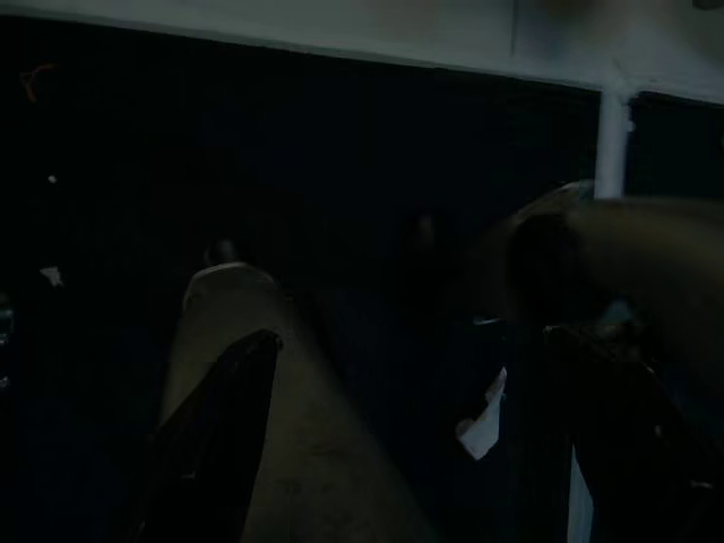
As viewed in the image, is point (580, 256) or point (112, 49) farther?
point (112, 49)

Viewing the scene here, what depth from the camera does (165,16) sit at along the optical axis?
0.572 metres

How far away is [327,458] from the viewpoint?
0.116 meters

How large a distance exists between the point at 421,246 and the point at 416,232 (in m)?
0.021

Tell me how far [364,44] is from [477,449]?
0.627m

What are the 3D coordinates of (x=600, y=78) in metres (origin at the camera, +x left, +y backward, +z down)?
(-0.388, -0.757, -0.316)

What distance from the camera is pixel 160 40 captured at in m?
0.579

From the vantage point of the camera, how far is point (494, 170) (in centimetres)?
70.6

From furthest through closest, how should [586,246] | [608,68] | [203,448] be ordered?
1. [608,68]
2. [586,246]
3. [203,448]

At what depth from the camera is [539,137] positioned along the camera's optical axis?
733 millimetres

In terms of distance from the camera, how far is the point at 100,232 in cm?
57.7

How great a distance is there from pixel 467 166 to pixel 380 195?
150mm

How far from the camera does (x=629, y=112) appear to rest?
2.523ft

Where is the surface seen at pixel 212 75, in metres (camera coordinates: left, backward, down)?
(0.201, -0.602, -0.255)

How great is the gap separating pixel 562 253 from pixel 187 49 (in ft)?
1.754

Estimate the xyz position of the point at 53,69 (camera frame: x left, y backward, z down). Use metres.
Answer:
(0.372, -0.547, -0.239)

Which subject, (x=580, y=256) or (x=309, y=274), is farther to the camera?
(x=309, y=274)

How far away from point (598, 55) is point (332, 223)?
0.534m

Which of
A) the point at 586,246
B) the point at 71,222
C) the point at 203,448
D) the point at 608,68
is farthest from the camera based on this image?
the point at 608,68

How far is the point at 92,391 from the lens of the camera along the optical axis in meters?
0.581

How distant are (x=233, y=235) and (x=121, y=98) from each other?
0.711 feet

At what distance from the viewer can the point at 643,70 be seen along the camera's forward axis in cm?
78.7

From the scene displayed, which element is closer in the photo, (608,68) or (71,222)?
(71,222)
